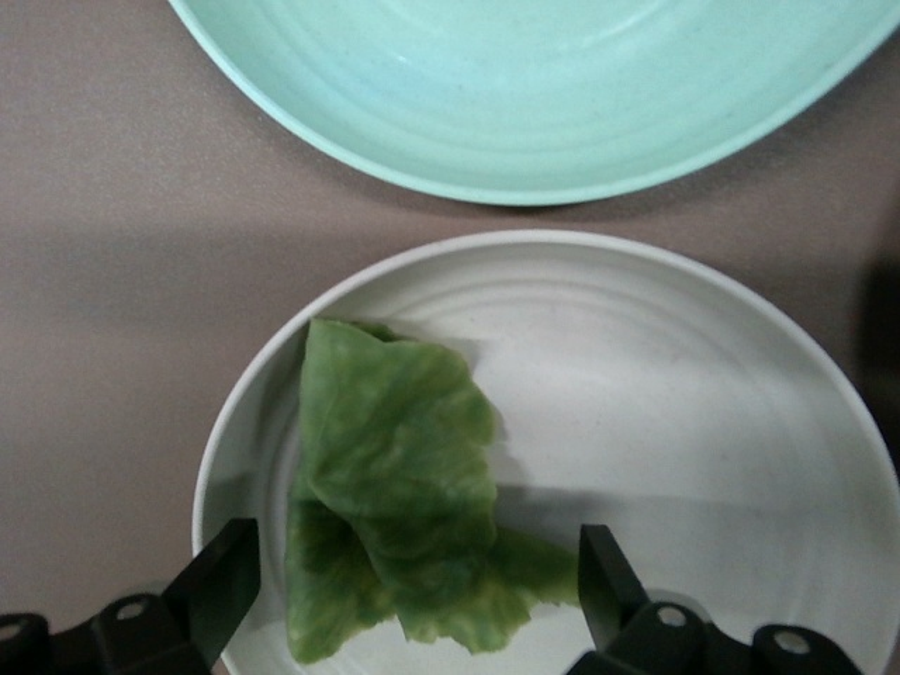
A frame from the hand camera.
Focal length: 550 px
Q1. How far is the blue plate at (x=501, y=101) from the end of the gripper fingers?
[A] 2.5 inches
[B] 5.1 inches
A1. B

